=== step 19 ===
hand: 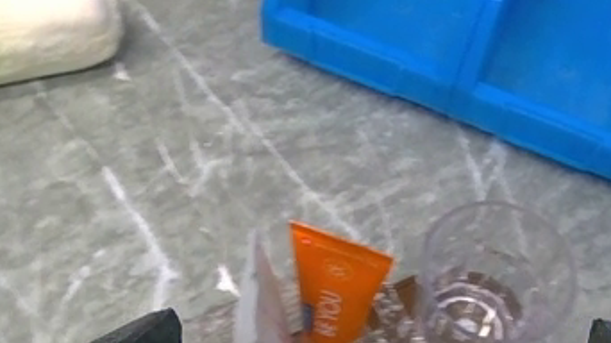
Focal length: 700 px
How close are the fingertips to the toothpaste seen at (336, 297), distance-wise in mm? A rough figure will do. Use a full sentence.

Measured at the fingertips, my distance to the toothpaste seen at (336, 297) is 172mm.

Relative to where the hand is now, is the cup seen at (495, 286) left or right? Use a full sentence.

To bring the tool in line with the cup seen at (495, 286), nudge it right.

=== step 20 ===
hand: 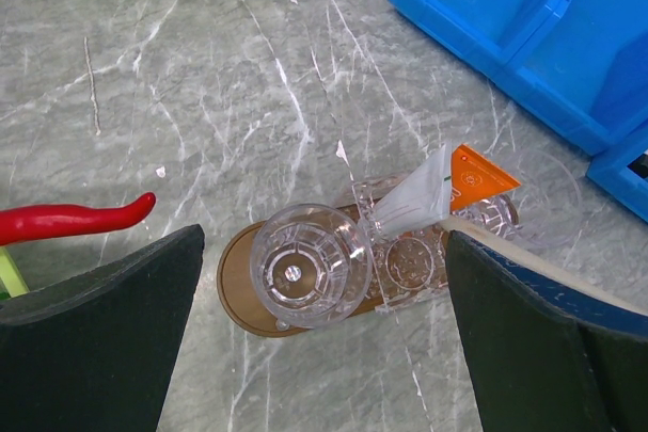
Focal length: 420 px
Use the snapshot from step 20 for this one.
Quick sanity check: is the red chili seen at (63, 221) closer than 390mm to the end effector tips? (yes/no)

yes

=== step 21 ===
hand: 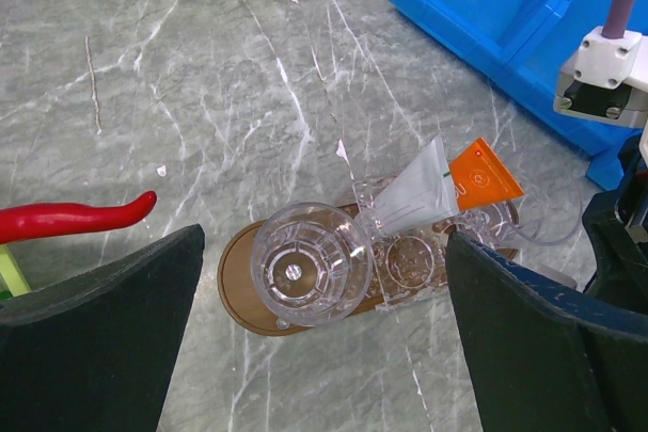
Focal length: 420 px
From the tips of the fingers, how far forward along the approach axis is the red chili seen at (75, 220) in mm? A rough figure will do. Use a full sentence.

Measured along the approach axis, the fingertips are short of the red chili seen at (75, 220) by 61mm.

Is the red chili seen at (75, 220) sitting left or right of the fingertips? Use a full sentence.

Measured against the claw, the red chili seen at (75, 220) lies left.

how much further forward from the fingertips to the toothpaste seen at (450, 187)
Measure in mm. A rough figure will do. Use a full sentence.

To be level with the toothpaste seen at (450, 187), the gripper must still advance 73mm.

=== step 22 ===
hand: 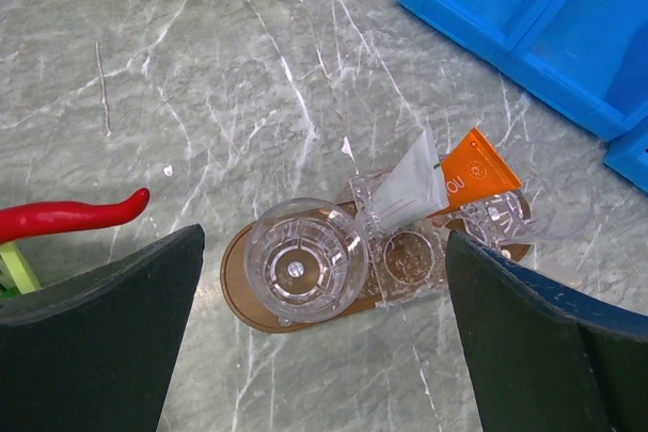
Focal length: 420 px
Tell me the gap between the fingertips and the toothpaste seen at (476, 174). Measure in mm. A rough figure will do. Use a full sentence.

Measured from the fingertips, the toothpaste seen at (476, 174) is 160mm away.

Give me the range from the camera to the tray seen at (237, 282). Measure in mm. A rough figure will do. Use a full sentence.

The depth of the tray seen at (237, 282) is 353mm.

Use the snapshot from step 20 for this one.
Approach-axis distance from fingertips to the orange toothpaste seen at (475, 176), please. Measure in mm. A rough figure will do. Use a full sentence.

The orange toothpaste seen at (475, 176) lies ahead of the gripper tips, along the gripper axis, by 103mm.

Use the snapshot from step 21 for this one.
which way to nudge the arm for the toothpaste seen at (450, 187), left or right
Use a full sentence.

The toothpaste seen at (450, 187) lies to the gripper's right.

